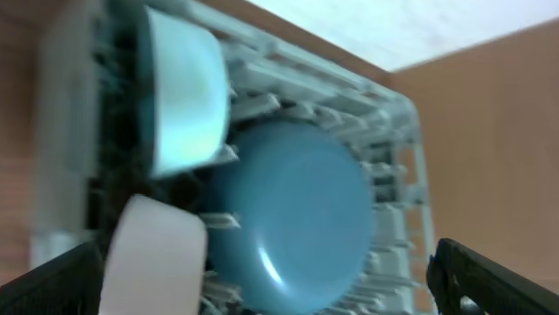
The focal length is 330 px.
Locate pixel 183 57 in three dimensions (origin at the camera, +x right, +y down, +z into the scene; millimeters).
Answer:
(-58, -59, 194)

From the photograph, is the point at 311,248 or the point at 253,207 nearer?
the point at 253,207

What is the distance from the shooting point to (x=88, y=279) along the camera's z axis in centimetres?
8.6

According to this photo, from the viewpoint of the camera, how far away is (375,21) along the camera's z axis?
0.512m

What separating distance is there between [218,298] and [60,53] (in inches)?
9.32

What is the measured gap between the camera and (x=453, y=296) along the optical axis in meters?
0.089

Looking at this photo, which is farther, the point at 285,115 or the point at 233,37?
the point at 285,115

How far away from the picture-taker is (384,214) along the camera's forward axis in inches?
21.05

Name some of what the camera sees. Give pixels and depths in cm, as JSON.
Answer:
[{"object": "small light-blue bowl", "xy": [183, 92], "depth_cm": 19.0}, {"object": "grey dishwasher rack", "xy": [397, 119], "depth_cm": 54.2}, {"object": "white vessel", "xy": [152, 267], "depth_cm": 17.7}, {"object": "large dark-blue bowl", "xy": [289, 223], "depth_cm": 28.9}]

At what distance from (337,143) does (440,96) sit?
1.336ft

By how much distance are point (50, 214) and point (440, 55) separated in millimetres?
686

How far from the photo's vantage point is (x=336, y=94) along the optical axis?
0.453m

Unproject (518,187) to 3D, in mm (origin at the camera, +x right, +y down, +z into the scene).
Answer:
(390, 48, 565)

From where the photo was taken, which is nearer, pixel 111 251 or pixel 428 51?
pixel 111 251

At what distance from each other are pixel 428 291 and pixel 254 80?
1.312 ft

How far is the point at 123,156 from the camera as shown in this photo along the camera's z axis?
274 mm

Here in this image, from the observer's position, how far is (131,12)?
234 mm

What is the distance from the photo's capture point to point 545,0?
0.485 m
